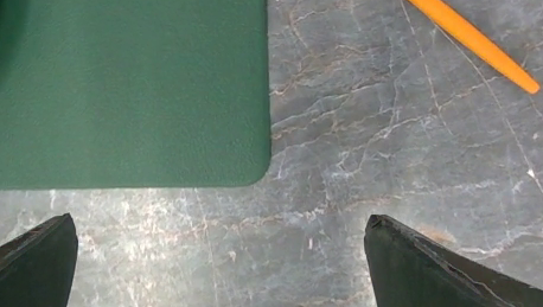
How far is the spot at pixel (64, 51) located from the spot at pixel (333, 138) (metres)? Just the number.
0.14
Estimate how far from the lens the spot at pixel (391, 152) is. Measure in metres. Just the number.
0.25
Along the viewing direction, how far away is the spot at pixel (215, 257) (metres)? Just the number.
0.26
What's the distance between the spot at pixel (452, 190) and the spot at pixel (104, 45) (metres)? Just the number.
0.18
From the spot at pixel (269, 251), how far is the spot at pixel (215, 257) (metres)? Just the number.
0.03
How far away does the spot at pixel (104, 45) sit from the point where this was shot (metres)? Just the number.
0.25
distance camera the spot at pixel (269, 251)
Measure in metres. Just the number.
0.26
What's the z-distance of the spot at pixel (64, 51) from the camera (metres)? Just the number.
0.25
